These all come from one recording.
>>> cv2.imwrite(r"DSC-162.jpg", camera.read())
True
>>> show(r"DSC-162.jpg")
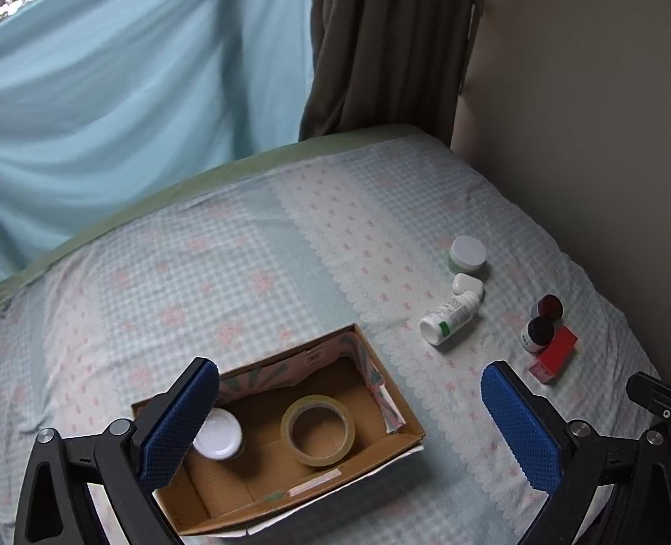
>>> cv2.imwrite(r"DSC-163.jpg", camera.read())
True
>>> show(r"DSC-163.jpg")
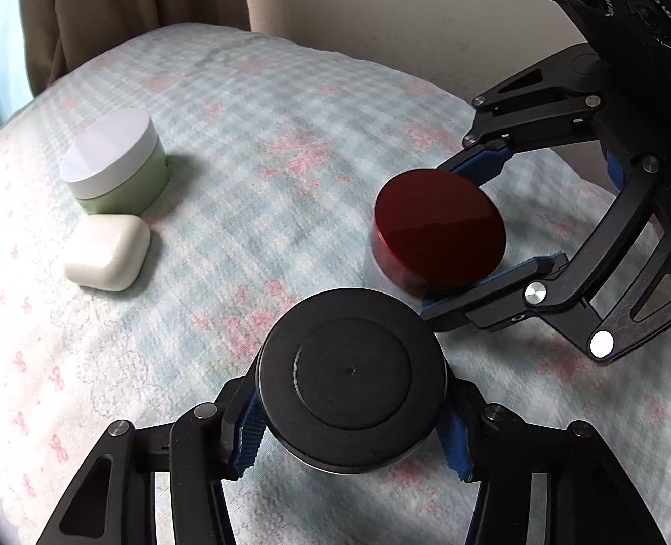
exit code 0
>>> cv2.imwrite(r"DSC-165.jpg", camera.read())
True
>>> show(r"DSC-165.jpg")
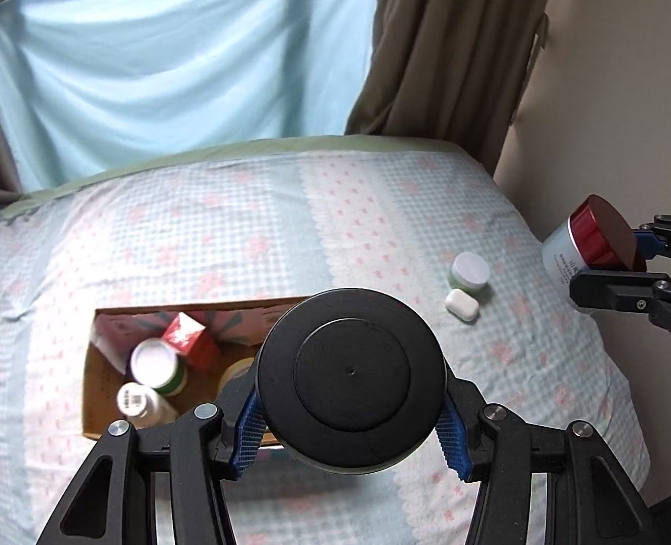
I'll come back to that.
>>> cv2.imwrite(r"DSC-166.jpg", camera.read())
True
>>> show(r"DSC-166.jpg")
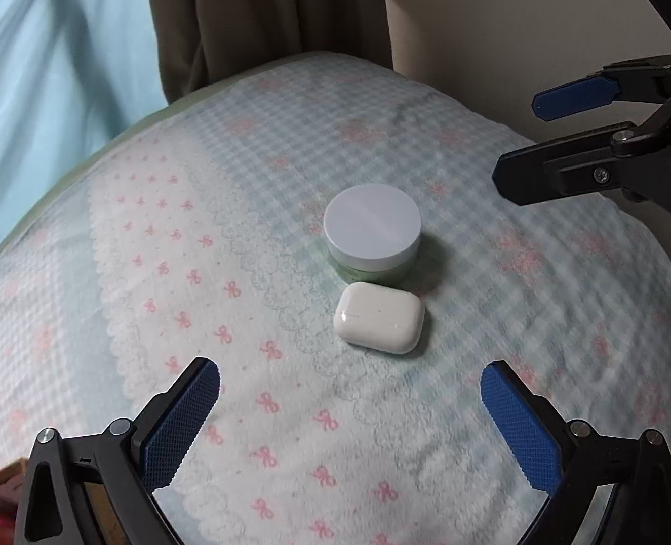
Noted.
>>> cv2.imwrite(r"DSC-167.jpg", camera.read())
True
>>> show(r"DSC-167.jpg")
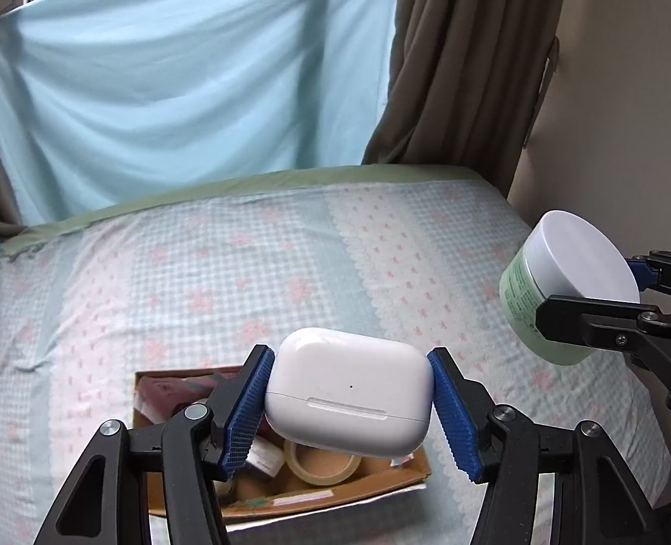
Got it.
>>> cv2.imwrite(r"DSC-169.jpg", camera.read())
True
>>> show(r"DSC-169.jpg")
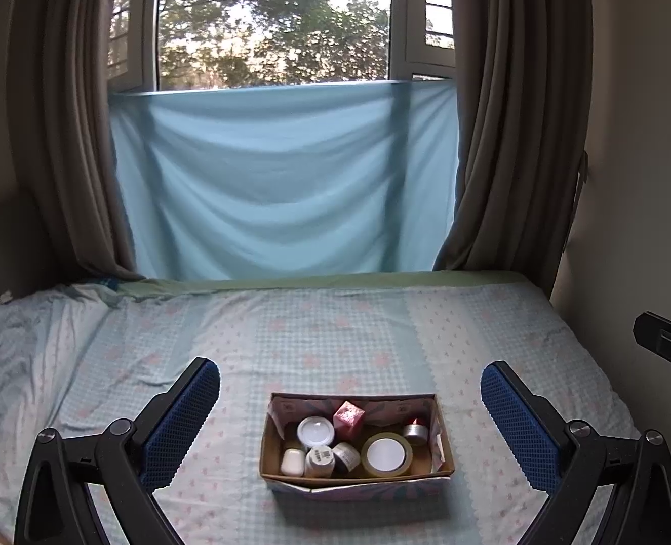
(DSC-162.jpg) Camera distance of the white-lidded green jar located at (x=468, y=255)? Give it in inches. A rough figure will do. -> 21 inches
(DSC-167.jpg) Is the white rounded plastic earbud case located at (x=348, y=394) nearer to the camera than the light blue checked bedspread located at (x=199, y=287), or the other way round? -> The white rounded plastic earbud case
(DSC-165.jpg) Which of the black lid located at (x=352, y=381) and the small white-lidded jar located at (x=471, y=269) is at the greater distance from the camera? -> The small white-lidded jar
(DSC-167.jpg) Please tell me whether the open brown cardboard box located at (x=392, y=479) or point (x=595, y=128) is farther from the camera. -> Point (x=595, y=128)
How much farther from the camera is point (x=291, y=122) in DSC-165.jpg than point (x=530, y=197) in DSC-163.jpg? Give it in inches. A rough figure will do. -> 31 inches
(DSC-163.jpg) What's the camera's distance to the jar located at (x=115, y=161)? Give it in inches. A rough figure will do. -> 5 inches
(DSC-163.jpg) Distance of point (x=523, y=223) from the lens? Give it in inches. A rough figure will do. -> 6 inches
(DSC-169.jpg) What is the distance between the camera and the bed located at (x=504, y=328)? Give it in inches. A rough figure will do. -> 31 inches
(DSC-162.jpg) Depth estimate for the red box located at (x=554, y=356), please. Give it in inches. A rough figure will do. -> 16 inches
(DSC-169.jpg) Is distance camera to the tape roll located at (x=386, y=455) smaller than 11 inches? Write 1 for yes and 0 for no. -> 0
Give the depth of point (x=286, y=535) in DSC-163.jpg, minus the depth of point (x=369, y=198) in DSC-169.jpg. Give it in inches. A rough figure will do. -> -41 inches
